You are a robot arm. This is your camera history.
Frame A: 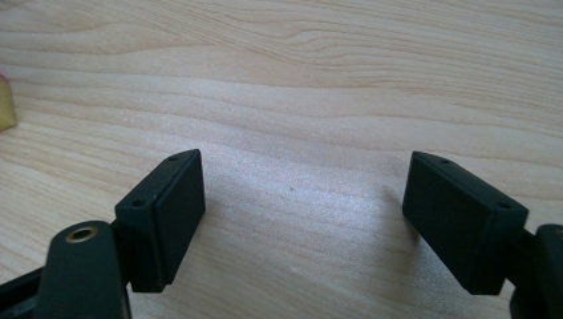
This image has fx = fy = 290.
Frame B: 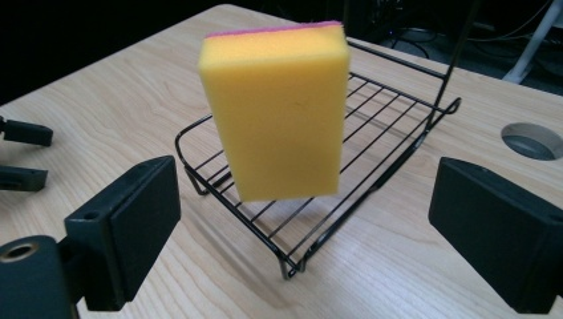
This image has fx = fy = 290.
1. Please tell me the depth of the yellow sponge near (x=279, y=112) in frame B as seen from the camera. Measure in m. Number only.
0.147
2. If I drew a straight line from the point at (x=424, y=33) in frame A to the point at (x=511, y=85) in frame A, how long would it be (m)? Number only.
0.048
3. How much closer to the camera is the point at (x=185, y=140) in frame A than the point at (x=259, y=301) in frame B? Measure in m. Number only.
0.077
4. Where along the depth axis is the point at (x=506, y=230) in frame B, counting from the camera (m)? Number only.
0.068
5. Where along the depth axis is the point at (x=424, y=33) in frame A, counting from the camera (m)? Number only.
0.150
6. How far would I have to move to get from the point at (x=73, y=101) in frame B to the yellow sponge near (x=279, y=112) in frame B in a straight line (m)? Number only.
0.374
